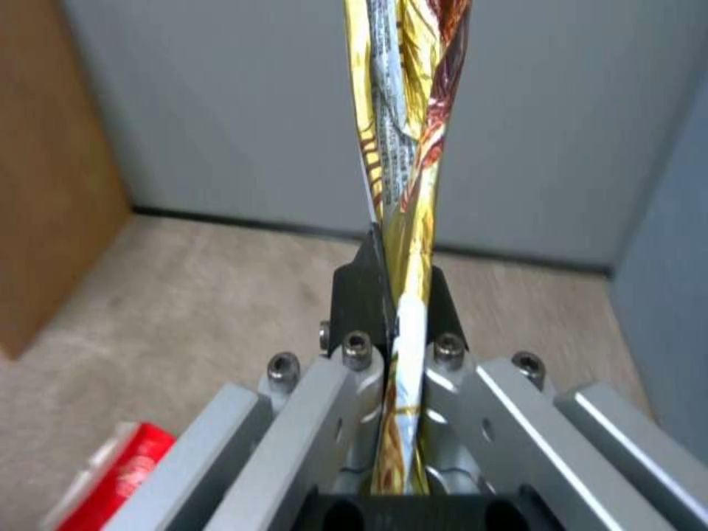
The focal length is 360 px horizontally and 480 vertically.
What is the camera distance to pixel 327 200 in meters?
0.671

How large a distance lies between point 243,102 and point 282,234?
20.7cm

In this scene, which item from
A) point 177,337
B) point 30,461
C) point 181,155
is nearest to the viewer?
point 30,461

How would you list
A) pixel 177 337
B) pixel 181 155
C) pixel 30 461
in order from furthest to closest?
1. pixel 181 155
2. pixel 177 337
3. pixel 30 461

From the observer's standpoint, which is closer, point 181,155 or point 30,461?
point 30,461

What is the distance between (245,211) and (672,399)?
71.4 cm

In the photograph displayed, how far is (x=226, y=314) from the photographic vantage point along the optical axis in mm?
607

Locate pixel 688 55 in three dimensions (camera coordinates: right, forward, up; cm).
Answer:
(42.0, 44.6, 20.0)

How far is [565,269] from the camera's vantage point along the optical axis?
2.082 ft

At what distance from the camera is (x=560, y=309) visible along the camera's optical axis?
0.598 m

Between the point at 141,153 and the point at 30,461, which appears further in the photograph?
the point at 141,153

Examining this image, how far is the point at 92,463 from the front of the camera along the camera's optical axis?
0.414m

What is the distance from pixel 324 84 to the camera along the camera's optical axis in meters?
0.567

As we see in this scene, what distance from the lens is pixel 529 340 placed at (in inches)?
21.98

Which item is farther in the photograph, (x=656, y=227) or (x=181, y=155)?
(x=181, y=155)

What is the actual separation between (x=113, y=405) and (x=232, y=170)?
355mm

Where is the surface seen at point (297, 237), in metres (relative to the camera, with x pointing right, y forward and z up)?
(-0.116, 0.730, 0.046)

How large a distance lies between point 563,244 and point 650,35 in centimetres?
24.9

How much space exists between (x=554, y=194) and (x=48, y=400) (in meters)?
0.798

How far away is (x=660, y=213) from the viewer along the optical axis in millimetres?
514

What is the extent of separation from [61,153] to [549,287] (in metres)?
0.857

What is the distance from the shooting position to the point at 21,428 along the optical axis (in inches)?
19.16

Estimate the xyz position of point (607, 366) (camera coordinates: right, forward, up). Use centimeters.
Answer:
(37.5, 52.6, -11.0)
